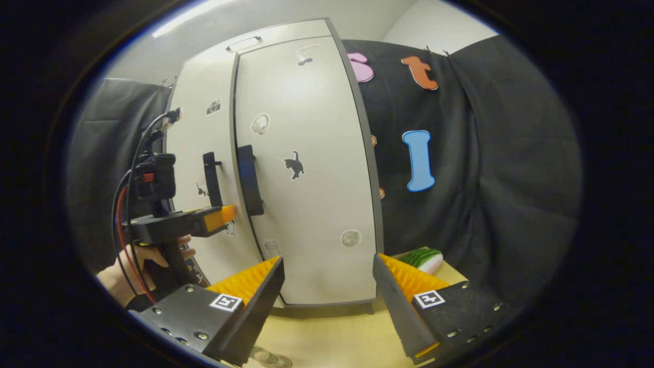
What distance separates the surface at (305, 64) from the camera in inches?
11.5
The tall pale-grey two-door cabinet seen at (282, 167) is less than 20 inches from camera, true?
Yes.
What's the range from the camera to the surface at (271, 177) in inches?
12.3
